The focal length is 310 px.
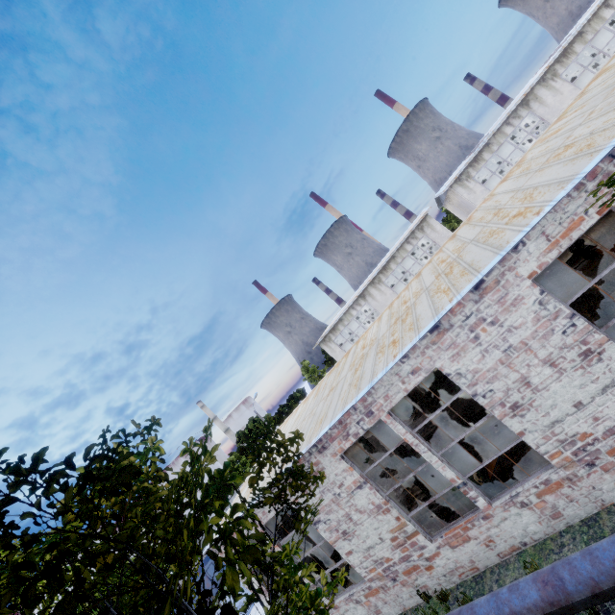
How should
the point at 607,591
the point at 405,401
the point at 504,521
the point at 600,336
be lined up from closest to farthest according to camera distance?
the point at 607,591 → the point at 600,336 → the point at 504,521 → the point at 405,401

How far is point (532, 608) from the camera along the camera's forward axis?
4973 mm

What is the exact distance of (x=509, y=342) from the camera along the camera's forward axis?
20.9 ft

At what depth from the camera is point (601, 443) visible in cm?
613

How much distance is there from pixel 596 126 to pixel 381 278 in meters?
22.7

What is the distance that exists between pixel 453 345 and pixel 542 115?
25675 millimetres

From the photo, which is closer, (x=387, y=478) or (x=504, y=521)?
(x=504, y=521)

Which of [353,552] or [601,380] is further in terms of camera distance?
[353,552]

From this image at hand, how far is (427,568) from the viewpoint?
8.14 m

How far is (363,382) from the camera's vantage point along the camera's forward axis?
26.9ft

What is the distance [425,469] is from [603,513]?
547 cm

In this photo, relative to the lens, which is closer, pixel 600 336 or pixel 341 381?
pixel 600 336

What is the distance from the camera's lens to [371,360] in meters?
9.13

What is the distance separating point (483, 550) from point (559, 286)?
12778 mm

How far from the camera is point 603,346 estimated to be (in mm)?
5801

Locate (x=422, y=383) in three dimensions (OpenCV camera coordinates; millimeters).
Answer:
(6296, 4189, 16859)

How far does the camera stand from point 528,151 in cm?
1023

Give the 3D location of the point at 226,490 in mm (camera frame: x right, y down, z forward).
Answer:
(-823, 1856, 3117)

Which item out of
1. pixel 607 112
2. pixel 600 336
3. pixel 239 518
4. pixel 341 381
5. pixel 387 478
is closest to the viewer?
pixel 239 518

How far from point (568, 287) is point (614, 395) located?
1060cm

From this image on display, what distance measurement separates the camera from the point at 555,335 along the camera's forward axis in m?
6.05

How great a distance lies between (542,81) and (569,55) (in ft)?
6.34

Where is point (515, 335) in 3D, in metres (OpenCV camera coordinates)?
(4.26, 0.58, 6.30)
